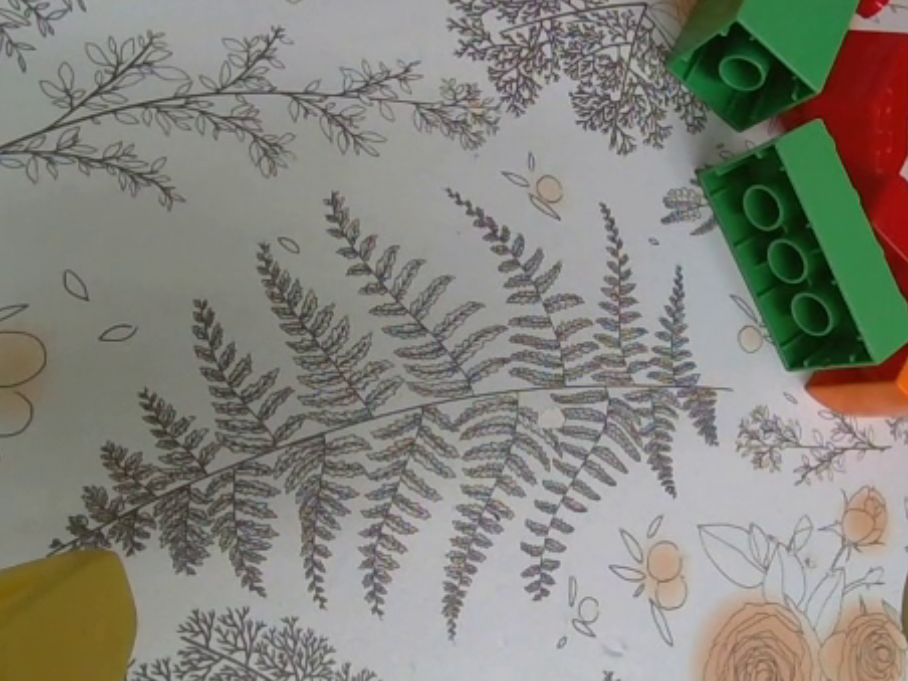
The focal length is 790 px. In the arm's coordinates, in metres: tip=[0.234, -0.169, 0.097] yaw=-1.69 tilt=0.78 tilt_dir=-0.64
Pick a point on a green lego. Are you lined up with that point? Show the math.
Green lego: pixel (784, 201)
Spot straight below the gripper: (343, 526)
Error right in the image ≈ 0.108 m
Error up in the image ≈ 0.078 m
Image right, in the arm's axes = (cos(yaw), sin(yaw)) = (cos(-1.69), sin(-1.69)) = (-0.119, -0.993)
Image up, in the arm's axes = (-sin(yaw), cos(yaw)) = (0.993, -0.119)
Move = error right × image right + error up × image up = 0.108 × (-0.119, -0.993) + 0.078 × (0.993, -0.119) = (0.065, -0.117) m
Target = tip + move = (0.234, -0.169) + (0.065, -0.117) = (0.299, -0.286) m
Distance to move = √(0.065² + (-0.117)²) = 0.134 m
Lined up (within 0.02 m)? 0.134 ≥ 0.02, so no
